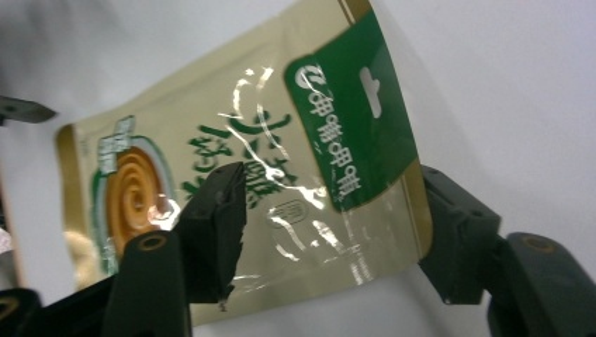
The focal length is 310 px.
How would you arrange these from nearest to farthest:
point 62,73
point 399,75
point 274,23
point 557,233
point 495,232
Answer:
1. point 495,232
2. point 557,233
3. point 399,75
4. point 274,23
5. point 62,73

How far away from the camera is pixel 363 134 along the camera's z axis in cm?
12.2

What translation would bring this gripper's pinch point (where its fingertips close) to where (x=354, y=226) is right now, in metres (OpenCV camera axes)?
(0.013, 0.016, 0.005)

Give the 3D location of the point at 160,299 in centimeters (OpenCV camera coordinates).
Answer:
(-2.3, 2.2, 5.1)

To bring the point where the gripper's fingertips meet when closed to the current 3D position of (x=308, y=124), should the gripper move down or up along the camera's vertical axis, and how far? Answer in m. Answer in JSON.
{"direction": "up", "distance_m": 0.025}

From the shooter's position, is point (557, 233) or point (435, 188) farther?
point (557, 233)

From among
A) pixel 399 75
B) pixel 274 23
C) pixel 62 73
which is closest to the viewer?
pixel 399 75

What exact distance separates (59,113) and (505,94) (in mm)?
243

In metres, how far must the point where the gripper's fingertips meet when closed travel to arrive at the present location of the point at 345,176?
0.01

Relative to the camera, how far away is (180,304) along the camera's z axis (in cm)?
5.1

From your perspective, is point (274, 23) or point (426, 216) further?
point (274, 23)

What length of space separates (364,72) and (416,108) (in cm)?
2.7

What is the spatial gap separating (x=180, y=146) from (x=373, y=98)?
91mm

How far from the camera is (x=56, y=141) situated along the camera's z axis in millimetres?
178

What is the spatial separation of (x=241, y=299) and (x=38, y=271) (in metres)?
0.14

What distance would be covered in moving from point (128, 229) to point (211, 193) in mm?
84

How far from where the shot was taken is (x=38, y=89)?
0.658ft

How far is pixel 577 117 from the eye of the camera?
0.11 m

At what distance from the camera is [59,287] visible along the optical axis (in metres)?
0.17

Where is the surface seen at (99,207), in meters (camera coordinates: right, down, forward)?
(-0.100, 0.020, 0.154)

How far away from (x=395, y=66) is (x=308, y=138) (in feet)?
0.16

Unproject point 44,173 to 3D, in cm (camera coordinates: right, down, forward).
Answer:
(-15.6, 0.3, 18.6)

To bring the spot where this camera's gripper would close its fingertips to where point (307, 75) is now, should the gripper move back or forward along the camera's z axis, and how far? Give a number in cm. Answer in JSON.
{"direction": "forward", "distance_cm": 2.5}

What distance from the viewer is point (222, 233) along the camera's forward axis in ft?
0.25

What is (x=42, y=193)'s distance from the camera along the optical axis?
0.18 metres

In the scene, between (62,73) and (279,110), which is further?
(62,73)

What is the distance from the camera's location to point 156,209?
139 mm
